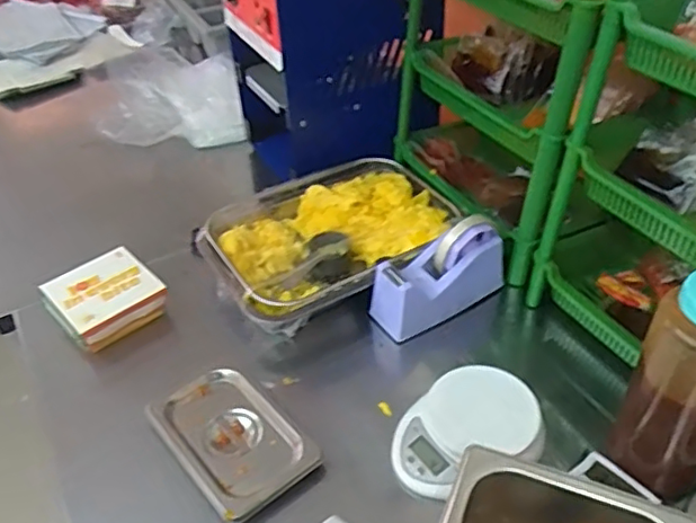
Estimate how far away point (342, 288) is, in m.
0.807
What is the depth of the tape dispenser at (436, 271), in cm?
75.2
